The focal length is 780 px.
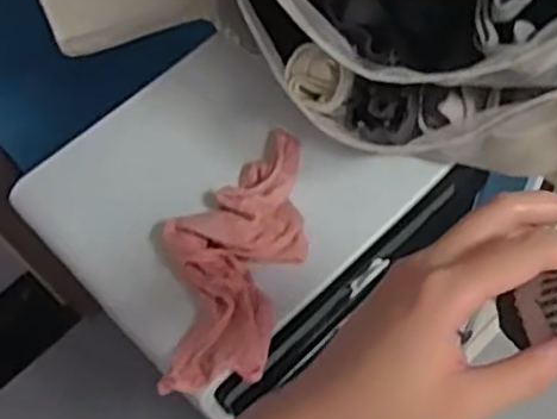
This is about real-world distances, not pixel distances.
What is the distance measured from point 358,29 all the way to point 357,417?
0.290 metres

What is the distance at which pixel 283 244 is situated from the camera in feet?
2.006

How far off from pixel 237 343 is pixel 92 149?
22.7 cm

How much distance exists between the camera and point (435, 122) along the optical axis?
0.583 meters

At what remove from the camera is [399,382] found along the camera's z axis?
0.286m

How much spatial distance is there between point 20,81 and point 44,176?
404mm

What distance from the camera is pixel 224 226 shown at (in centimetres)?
61.3

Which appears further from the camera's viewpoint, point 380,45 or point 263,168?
point 263,168

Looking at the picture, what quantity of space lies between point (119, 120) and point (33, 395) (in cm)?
107.0

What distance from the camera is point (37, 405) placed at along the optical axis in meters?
1.610

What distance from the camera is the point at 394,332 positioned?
28.5 centimetres

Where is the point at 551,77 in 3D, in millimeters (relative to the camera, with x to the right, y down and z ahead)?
(177, -85, 494)

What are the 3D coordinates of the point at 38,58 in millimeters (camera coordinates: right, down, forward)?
(-297, -188, 1022)

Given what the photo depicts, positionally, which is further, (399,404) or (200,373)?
(200,373)

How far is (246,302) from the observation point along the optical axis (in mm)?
587

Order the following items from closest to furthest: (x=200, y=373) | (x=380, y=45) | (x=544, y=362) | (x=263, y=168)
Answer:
(x=544, y=362), (x=380, y=45), (x=200, y=373), (x=263, y=168)

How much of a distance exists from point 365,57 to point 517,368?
284 mm

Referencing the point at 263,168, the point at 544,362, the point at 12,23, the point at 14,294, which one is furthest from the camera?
the point at 14,294

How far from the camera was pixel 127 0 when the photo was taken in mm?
614

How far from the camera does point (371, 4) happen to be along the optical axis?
494mm

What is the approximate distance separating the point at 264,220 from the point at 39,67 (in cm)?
53.9

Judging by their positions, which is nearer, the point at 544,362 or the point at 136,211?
the point at 544,362

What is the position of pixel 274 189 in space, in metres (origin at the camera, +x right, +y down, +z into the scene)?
(-0.003, -0.016, 0.636)
